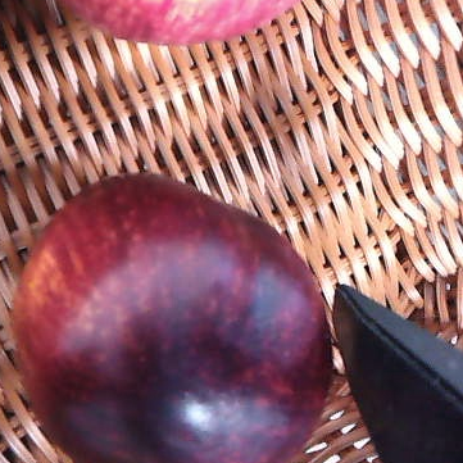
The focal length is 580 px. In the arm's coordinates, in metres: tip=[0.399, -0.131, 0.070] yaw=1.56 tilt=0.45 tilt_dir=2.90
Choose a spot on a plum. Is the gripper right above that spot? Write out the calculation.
Plum: pixel (169, 330)
Going straight down, the gripper lands at: (151, 304)
Offset right in the picture ~ 0.000 m
Offset up in the picture ~ -0.001 m
Picture right, in the arm's axes = (cos(yaw), sin(yaw)) = (cos(1.56), sin(1.56)) = (0.011, 1.000)
Picture up, in the arm's axes = (-sin(yaw), cos(yaw)) = (-1.000, 0.011)
Move = offset right * picture right + offset up * picture up = 0.000 * (0.011, 1.000) + (-0.001) * (-1.000, 0.011) = (0.001, 0.000) m
New position = tip + move = (0.399, -0.131) + (0.001, 0.000) = (0.400, -0.131) m
Length of the move = sqrt(0.001**2 + 0.000**2) = 0.001 m
Lined up (within 0.02 m)? 0.001 < 0.02, so yes
